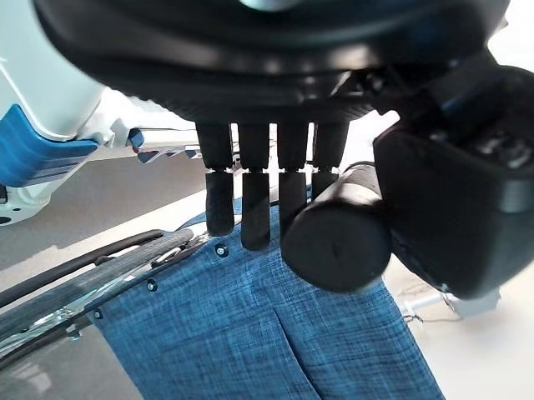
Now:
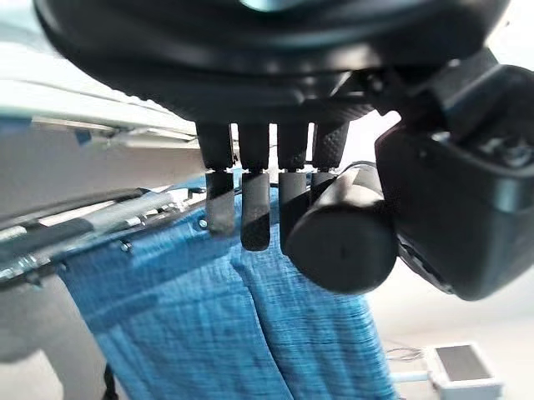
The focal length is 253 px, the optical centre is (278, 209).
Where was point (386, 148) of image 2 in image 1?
on the gripper
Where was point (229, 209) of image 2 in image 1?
moved
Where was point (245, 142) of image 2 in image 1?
on the gripper
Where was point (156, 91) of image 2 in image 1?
on the gripper
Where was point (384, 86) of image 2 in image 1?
on the gripper
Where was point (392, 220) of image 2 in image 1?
on the gripper
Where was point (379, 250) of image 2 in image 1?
on the gripper
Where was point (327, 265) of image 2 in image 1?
on the gripper
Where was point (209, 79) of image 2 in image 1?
on the gripper
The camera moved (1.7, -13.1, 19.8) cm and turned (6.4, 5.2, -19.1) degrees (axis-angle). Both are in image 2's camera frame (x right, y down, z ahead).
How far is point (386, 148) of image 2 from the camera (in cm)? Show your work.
Same point in image 1: it moves with the camera, so can't triangulate
Estimated depth ≈ 6.9 cm
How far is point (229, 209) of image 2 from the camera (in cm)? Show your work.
Same point in image 1: it moved, so can't triangulate
Estimated depth ≈ 12.9 cm
